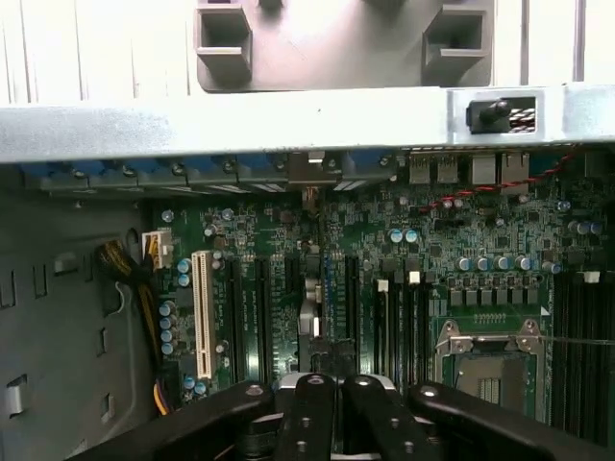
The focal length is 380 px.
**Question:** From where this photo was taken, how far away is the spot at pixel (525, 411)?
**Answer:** Around 26.2 cm

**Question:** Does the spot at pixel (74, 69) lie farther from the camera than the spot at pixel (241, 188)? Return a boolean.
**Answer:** True

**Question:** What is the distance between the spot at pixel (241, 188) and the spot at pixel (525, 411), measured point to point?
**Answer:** Around 24.7 cm

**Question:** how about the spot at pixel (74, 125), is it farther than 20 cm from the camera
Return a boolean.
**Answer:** False

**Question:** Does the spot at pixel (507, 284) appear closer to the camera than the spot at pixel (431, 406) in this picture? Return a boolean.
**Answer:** False

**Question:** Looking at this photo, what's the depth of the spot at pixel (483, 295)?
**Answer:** Around 25.1 cm

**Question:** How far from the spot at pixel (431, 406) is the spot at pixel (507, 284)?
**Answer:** Around 19.2 cm

